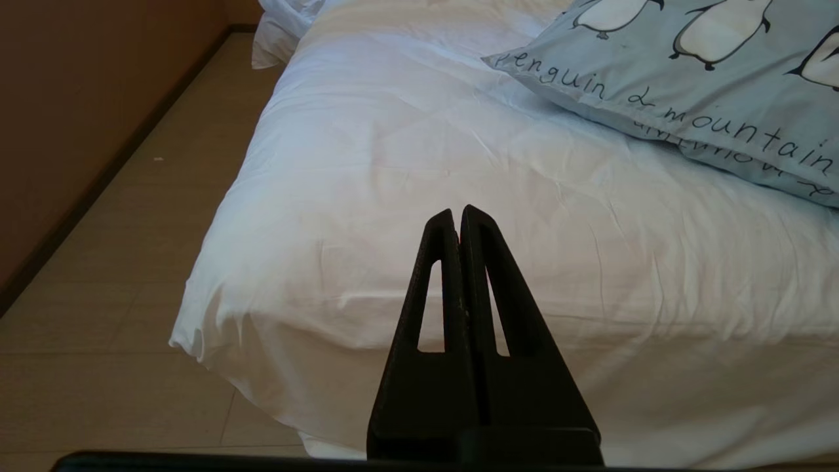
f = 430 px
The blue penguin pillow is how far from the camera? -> Roughly 0.426 m
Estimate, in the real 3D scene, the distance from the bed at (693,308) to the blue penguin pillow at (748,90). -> Roughly 0.238 m
